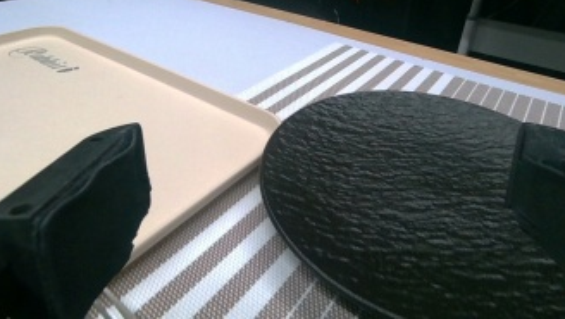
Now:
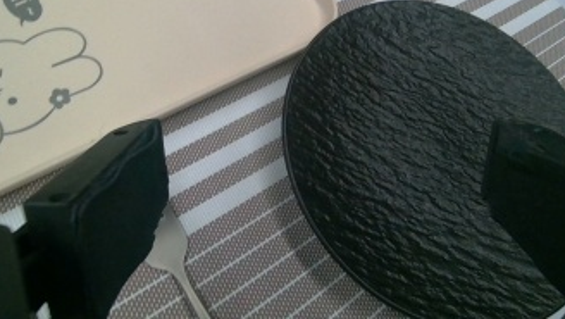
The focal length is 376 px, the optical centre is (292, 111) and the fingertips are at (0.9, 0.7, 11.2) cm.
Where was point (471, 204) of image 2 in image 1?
[492, 223]
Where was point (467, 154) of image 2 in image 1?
[456, 186]
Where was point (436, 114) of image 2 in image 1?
[409, 166]
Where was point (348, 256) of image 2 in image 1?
[400, 310]
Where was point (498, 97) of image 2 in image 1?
[451, 137]
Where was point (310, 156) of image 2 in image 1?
[309, 231]
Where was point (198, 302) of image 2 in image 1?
out of view
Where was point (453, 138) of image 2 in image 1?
[436, 178]
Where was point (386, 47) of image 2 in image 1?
[336, 133]
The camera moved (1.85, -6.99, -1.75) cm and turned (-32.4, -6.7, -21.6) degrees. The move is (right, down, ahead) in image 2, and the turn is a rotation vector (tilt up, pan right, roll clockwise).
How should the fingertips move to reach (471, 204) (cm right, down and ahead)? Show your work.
Same point in image 1: (492, 223)
Lens distortion: small
With the camera's turn undone = (492, 223) rotated by (32.4, 6.7, 21.6) degrees = (521, 86)
Parallax in y = 86 - 204 = -118 px
Pixels from centre = 86 - 111 = -25 px
Depth = (focal length * move down - pixels from centre * move ahead) / parallax = (376 * (-6.99) - (-25) * (-1.75)) / (-118) = (-2628.24 - 43.75) / (-118) = -2671.99 / (-118) = 22.6 cm
Right of the camera = (x - centre x) * depth / focal length = (471 - 292) * 22.6 / 376 = 10.8 cm
Down from the camera = (y - centre y) * depth / focal length = (204 - 111) * 22.6 / 376 = 5.6 cm
From the fingertips = (right, down, depth) - fingertips = (10.8, 5.6, 22.6) - (0.9, 0.7, 11.2) = (9.9, 4.9, 11.4) cm
If I closed now, would that point be between the fingertips? no
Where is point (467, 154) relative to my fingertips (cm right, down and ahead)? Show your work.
Same point in image 1: (456, 186)
Lens distortion: small
With the camera's turn undone = (456, 186) rotated by (32.4, 6.7, 21.6) degrees = (511, 40)
Parallax in y = 40 - 154 = -114 px
Pixels from centre = 40 - 111 = -71 px
Depth = (focal length * move down - pixels from centre * move ahead) / parallax = (376 * (-6.99) - (-71) * (-1.75)) / (-114) = (-2628.24 - 124.25) / (-114) = -2752.49 / (-114) = 24.1 cm
Right of the camera = (x - centre x) * depth / focal length = (467 - 292) * 24.1 / 376 = 11.2 cm
Down from the camera = (y - centre y) * depth / focal length = (154 - 111) * 24.1 / 376 = 2.8 cm
From the fingertips = (right, down, depth) - fingertips = (11.2, 2.8, 24.1) - (0.9, 0.7, 11.2) = (10.3, 2.1, 12.9) cm
If I closed now, would that point be between the fingertips? no
